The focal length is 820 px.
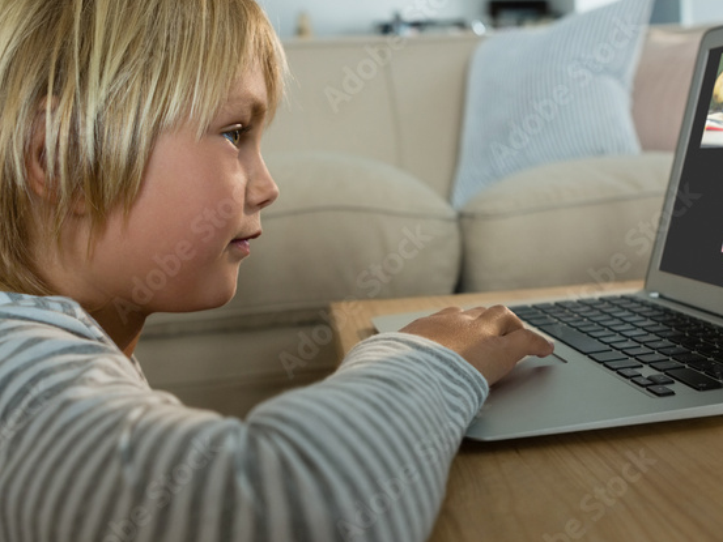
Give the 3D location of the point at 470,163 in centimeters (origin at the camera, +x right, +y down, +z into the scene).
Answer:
(26, -25, 193)

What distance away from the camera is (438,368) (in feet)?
1.44

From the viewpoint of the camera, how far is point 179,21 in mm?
554

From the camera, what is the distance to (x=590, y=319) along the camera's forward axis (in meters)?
0.72

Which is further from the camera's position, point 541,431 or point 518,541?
point 541,431

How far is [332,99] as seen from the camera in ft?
6.85

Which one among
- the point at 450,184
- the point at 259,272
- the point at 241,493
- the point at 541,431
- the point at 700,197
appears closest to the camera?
the point at 241,493

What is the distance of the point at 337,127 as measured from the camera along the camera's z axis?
6.82 feet

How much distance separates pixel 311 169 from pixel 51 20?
972mm

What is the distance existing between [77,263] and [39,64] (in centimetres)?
13

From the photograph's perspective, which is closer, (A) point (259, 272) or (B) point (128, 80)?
(B) point (128, 80)

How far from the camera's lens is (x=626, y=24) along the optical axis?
1.79 meters

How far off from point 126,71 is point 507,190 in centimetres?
101

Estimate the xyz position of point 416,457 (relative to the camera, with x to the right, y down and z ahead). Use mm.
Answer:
(24, 80, 346)

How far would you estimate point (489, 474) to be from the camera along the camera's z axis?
41cm

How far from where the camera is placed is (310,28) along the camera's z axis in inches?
233

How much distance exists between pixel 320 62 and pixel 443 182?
434mm

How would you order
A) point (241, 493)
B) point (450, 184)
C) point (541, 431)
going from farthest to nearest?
point (450, 184) → point (541, 431) → point (241, 493)

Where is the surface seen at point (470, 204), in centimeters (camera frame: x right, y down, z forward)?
(20, -12, 148)

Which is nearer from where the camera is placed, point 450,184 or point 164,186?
point 164,186

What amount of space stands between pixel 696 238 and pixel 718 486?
0.46m

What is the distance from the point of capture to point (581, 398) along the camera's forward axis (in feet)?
1.56

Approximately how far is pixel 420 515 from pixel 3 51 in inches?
14.5
